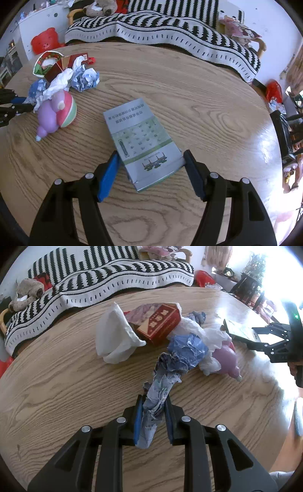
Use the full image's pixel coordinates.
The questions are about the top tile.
The width of the box at x=141, y=144 is 5.3 cm.
The estimated distance from the table at x=189, y=94 to the box at x=141, y=144 is 13.2 cm.
